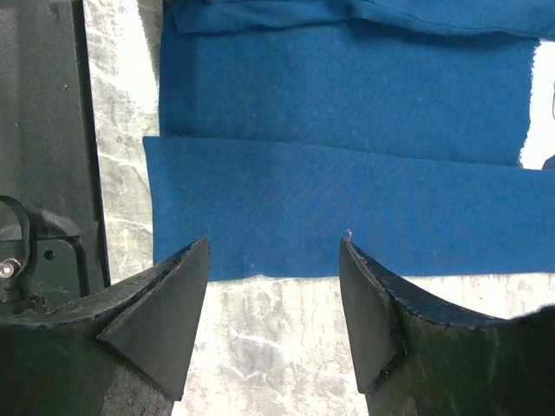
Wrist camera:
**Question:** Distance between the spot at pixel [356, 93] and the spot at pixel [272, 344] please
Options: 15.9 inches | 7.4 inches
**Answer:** 7.4 inches

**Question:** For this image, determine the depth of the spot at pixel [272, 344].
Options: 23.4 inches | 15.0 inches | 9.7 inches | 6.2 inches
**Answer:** 9.7 inches

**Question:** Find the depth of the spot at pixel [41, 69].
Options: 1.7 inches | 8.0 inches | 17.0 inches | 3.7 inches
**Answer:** 8.0 inches

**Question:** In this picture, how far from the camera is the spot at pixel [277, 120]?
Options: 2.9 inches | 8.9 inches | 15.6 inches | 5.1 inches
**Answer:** 8.9 inches

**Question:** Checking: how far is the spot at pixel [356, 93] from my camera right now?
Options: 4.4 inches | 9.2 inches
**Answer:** 9.2 inches

